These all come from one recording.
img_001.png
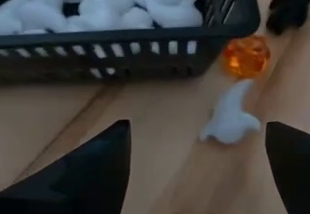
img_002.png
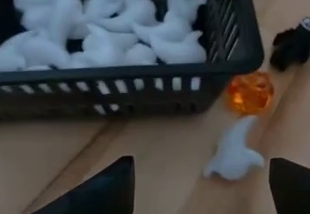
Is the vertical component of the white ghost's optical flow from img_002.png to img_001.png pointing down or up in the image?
up
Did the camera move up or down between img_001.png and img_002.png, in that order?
up
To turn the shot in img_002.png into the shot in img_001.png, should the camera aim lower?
yes
